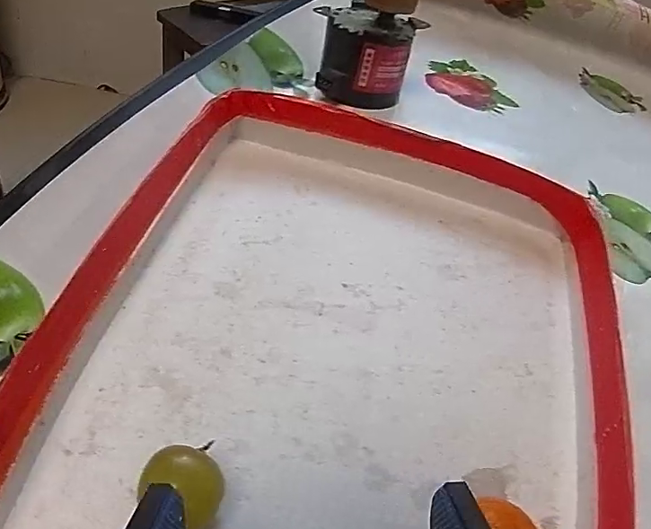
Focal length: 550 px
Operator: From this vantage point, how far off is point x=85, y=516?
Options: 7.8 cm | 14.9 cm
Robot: 14.9 cm
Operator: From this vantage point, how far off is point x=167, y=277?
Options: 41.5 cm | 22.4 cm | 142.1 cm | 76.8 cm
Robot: 22.4 cm
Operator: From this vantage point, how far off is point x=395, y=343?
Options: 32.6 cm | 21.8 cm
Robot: 21.8 cm
